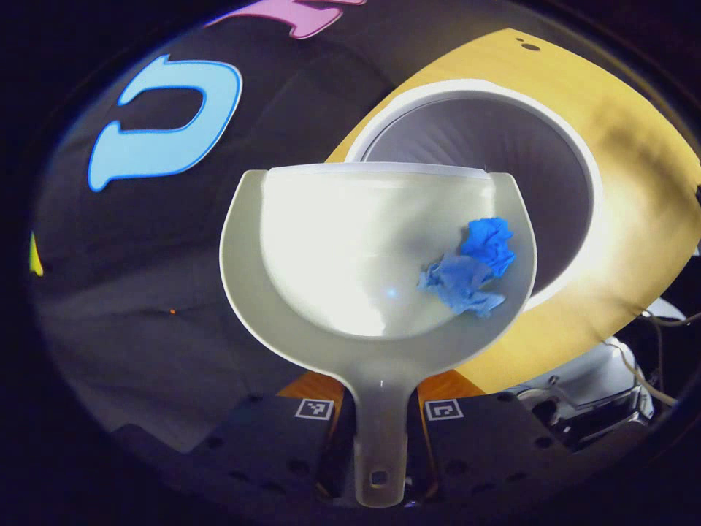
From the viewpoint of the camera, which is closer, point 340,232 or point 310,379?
point 310,379

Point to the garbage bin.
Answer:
(569, 190)

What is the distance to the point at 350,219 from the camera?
15.0 centimetres

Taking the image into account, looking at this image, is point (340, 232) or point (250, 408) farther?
point (340, 232)

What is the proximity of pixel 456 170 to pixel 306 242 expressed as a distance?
0.122m

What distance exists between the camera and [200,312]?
648mm

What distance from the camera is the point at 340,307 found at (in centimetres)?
14.4

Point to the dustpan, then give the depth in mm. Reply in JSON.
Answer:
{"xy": [350, 241], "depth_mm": 149}

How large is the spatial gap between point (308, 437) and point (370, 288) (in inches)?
4.12

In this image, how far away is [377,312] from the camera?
14.1cm

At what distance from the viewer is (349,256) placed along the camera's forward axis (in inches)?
5.85

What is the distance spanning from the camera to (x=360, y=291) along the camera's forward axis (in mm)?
145

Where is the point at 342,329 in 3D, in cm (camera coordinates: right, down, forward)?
(-0.6, 4.6, 13.9)

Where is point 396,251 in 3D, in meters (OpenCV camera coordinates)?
(0.030, -0.008, 0.147)

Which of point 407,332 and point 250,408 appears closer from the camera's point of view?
point 250,408

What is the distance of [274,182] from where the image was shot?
0.161 m

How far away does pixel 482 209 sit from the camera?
146mm

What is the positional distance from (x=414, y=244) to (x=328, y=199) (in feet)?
0.218
